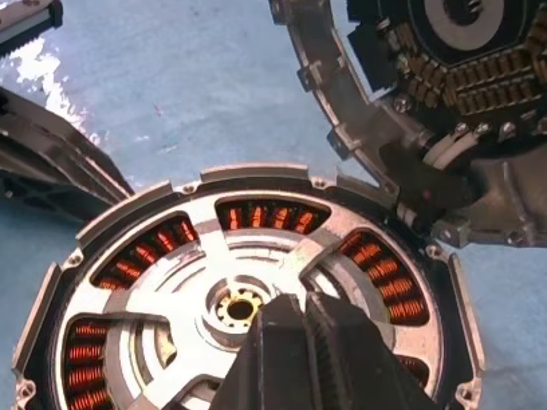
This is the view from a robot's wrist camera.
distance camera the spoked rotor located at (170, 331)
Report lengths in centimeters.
10.8
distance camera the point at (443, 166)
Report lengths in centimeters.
11.1
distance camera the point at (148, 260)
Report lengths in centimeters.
12.3
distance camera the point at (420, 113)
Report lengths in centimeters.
11.4
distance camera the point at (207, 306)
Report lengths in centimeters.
11.1
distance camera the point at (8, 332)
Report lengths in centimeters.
14.4
